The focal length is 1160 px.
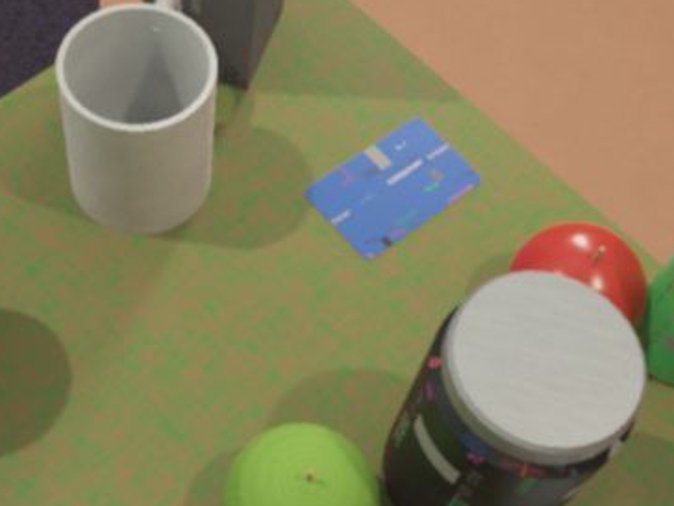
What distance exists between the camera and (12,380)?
557mm

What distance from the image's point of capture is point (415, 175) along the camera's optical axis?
0.646 m

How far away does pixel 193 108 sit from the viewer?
534 mm

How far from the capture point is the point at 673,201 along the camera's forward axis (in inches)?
57.06

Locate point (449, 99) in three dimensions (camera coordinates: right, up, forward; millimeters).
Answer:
(64, 89, 676)

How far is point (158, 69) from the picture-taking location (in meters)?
0.600

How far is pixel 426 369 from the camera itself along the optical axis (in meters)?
0.462

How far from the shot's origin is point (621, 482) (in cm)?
57.4

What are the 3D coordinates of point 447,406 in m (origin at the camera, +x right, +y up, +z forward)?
(0.041, -0.059, 0.448)

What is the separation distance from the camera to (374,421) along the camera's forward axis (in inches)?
22.54

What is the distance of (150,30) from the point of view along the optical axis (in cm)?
57.4

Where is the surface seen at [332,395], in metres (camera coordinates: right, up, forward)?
(-0.003, -0.071, 0.576)
